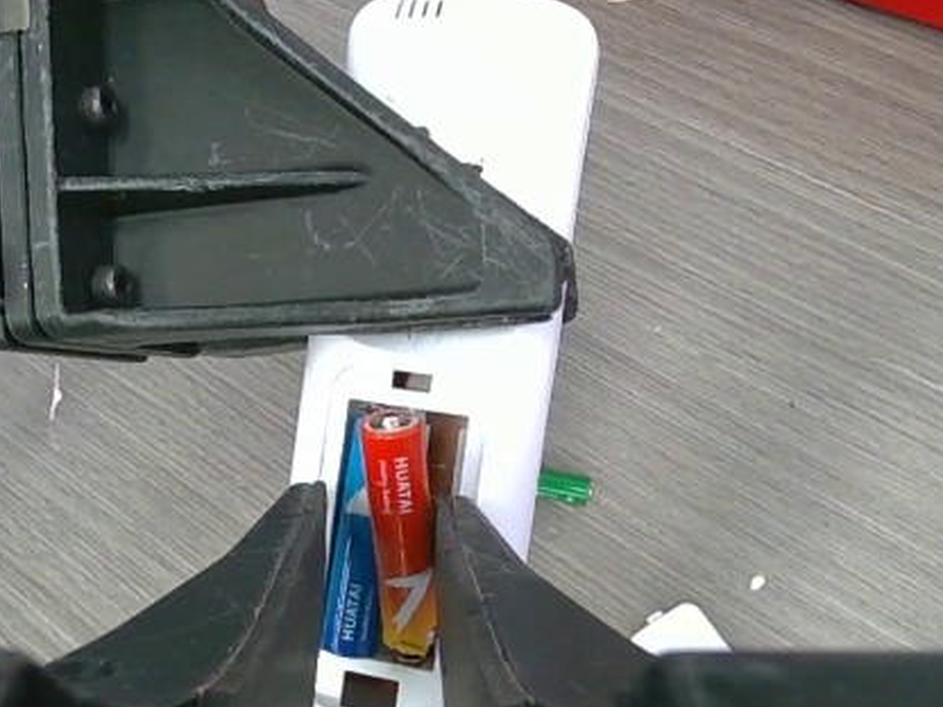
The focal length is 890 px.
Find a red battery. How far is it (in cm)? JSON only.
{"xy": [402, 522], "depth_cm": 14.3}
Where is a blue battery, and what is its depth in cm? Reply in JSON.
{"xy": [347, 588], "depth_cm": 15.2}
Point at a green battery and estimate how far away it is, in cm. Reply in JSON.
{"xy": [567, 486], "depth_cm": 30.8}
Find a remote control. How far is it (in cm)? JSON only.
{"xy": [477, 114], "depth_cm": 14.8}
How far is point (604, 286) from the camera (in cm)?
33.3
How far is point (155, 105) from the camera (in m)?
0.149
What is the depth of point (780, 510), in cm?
30.1
